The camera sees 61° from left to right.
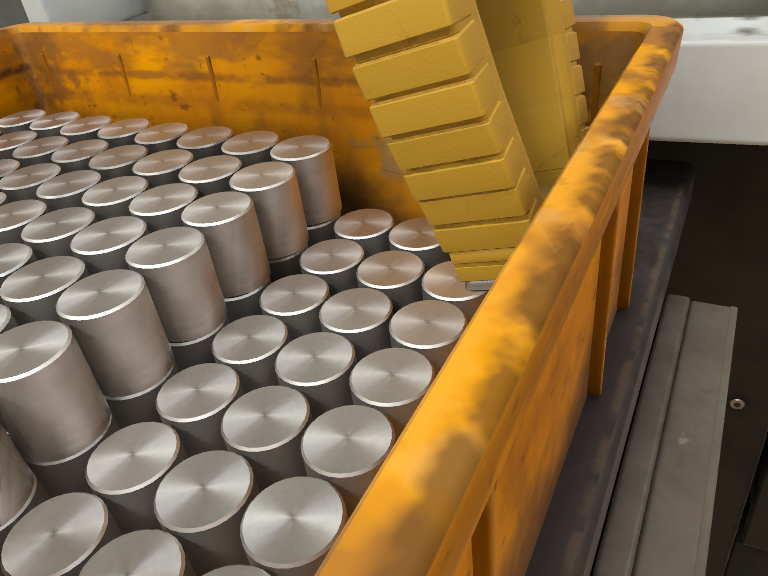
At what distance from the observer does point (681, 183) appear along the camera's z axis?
38.6 cm

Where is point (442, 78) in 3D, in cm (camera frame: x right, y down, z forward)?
(1.4, -5.1, 15.6)

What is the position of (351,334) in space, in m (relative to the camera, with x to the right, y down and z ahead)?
(-0.012, 0.017, 0.241)

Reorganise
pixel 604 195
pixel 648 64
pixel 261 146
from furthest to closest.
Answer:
pixel 261 146, pixel 648 64, pixel 604 195

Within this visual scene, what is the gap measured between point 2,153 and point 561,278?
0.35 m

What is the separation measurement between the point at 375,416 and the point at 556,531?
6.9 cm

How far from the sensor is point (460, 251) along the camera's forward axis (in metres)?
0.20

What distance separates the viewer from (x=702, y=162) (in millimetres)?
465

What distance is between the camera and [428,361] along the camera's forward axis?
0.22 meters

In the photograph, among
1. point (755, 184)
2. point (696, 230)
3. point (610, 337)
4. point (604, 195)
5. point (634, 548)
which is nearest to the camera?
point (604, 195)

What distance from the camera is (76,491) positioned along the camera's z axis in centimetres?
21.1

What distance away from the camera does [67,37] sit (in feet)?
1.28

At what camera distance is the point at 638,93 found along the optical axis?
0.604 feet

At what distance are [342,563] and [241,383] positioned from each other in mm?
172

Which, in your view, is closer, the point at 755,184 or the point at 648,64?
the point at 648,64

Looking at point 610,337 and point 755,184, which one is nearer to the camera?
point 610,337

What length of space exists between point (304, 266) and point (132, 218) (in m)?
0.07

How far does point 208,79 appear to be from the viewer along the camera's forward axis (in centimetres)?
35.6

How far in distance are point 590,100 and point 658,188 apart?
0.14 m

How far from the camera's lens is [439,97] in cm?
16.0

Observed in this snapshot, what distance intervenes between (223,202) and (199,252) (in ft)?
0.12

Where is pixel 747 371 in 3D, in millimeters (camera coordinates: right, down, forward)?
(307, 70, 546)
